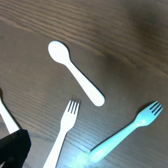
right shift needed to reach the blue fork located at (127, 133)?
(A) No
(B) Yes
B
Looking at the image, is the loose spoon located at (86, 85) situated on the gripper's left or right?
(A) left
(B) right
A
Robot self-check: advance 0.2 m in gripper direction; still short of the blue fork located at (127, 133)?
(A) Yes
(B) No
B
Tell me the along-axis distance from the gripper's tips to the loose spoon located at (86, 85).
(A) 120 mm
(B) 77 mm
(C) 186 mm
C
